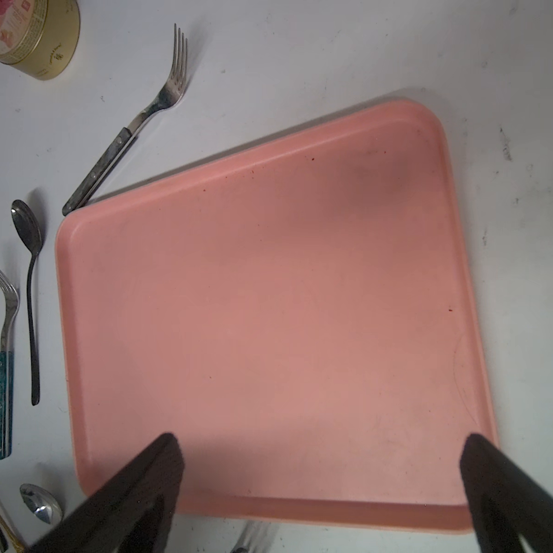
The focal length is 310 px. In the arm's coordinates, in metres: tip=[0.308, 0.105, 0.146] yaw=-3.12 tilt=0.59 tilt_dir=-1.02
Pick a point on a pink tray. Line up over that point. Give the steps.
Pink tray: at (271, 327)
Spot straight below the gripper: (381, 357)
Offset right in the picture ≈ -0.088 m
Offset up in the picture ≈ 0.016 m
Picture right, in the arm's axes = (cos(yaw), sin(yaw)) = (cos(-3.12), sin(-3.12)) = (-1.000, -0.022)
Picture up, in the arm's axes = (-sin(yaw), cos(yaw)) = (0.022, -1.000)
Move = offset right · picture right + offset up · picture up = -0.088 · (-1.000, -0.022) + 0.016 · (0.022, -1.000) = (0.088, -0.014) m
Target = tip + move = (0.308, 0.105) + (0.088, -0.014) = (0.396, 0.091) m
Length of the move = √(0.088² + (-0.014)²) = 0.089 m
Lined up before moving (within 0.02 m)? 0.089 ≥ 0.02, so no
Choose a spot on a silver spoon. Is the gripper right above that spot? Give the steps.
Silver spoon: at (25, 221)
Spot straight below the gripper: (381, 357)
Offset right in the picture ≈ -0.379 m
Offset up in the picture ≈ 0.109 m
Picture right, in the arm's axes = (cos(yaw), sin(yaw)) = (cos(-3.12), sin(-3.12)) = (-1.000, -0.022)
Picture up, in the arm's axes = (-sin(yaw), cos(yaw)) = (0.022, -1.000)
Move = offset right · picture right + offset up · picture up = -0.379 · (-1.000, -0.022) + 0.109 · (0.022, -1.000) = (0.381, -0.101) m
Target = tip + move = (0.308, 0.105) + (0.381, -0.101) = (0.689, 0.004) m
Length of the move = √(0.381² + (-0.101)²) = 0.394 m
Lined up (within 0.02 m)? 0.394 ≥ 0.02, so no
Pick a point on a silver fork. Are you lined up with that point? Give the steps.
Silver fork: at (173, 89)
Spot straight below the gripper: (381, 357)
Offset right in the picture ≈ -0.191 m
Offset up in the picture ≈ 0.217 m
Picture right, in the arm's axes = (cos(yaw), sin(yaw)) = (cos(-3.12), sin(-3.12)) = (-1.000, -0.022)
Picture up, in the arm's axes = (-sin(yaw), cos(yaw)) = (0.022, -1.000)
Move = offset right · picture right + offset up · picture up = -0.191 · (-1.000, -0.022) + 0.217 · (0.022, -1.000) = (0.196, -0.213) m
Target = tip + move = (0.308, 0.105) + (0.196, -0.213) = (0.504, -0.108) m
Length of the move = √(0.196² + (-0.213)²) = 0.289 m
Lined up (within 0.02 m)? 0.289 ≥ 0.02, so no
